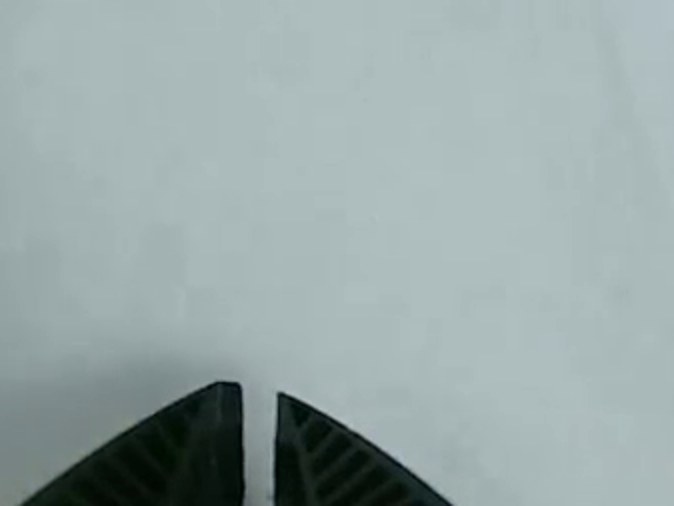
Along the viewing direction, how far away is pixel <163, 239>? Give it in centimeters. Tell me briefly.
Its depth is about 14.1 centimeters.

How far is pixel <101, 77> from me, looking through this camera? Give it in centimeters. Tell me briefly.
Roughly 14.5 centimeters from the viewpoint.

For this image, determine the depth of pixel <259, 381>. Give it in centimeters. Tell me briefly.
Depth: 13.7 centimeters.

